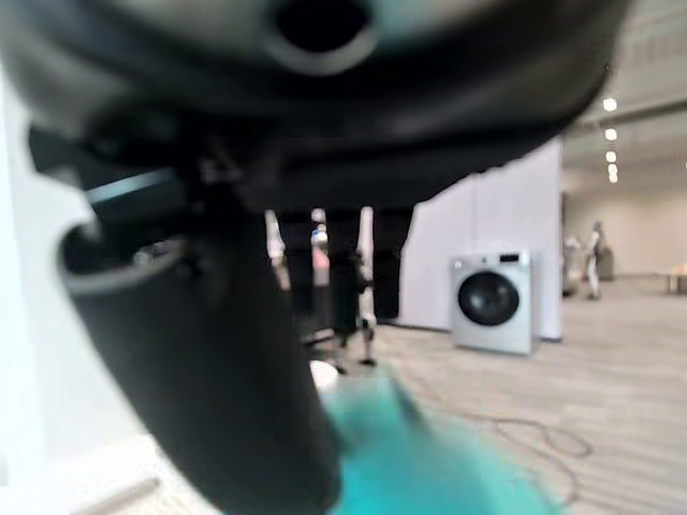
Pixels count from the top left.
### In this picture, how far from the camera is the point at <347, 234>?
13.6 centimeters

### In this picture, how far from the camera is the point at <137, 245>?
6.2 centimeters

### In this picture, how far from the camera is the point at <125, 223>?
6.0 centimeters

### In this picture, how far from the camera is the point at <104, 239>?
6.1 centimeters

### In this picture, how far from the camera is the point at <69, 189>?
27.2 centimeters

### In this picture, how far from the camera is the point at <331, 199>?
6.9 centimeters

